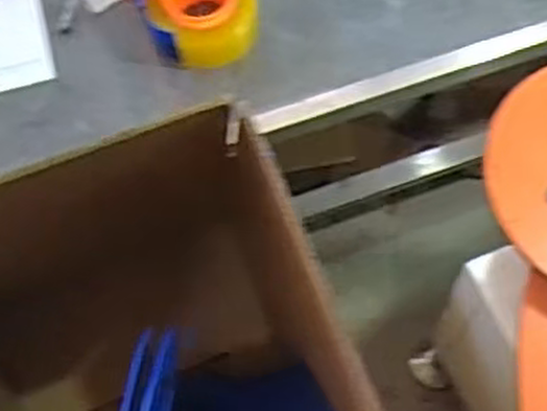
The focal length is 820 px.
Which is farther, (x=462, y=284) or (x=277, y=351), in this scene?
(x=277, y=351)

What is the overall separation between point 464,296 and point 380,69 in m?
0.286

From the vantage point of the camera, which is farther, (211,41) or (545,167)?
(211,41)

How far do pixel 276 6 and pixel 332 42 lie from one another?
0.080 metres

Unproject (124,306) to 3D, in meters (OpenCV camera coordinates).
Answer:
(-0.217, 0.148, 1.211)

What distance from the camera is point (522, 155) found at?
0.803 metres

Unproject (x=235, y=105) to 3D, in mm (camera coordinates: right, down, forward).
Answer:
(-35, -91, 748)

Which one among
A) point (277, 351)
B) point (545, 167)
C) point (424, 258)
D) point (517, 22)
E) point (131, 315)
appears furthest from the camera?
point (424, 258)

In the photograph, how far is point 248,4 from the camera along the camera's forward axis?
95.6 cm

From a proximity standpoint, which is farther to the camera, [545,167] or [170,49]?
[170,49]

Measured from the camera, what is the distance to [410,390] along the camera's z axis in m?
1.233

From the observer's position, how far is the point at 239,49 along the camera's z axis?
3.173 feet

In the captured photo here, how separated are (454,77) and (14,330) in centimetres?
64.8

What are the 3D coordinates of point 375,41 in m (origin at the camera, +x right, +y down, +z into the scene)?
(0.122, -0.197, 0.979)

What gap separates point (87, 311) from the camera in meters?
1.168

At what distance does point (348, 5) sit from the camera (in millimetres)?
982

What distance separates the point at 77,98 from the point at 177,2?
0.163 meters

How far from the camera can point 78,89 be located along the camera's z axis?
97.6cm

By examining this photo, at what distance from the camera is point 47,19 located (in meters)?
1.024

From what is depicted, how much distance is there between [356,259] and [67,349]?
48.3 centimetres

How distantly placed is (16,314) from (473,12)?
2.274 ft

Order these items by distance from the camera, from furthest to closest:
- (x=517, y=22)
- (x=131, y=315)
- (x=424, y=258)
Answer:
(x=424, y=258)
(x=131, y=315)
(x=517, y=22)

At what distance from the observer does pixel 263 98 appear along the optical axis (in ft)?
3.199
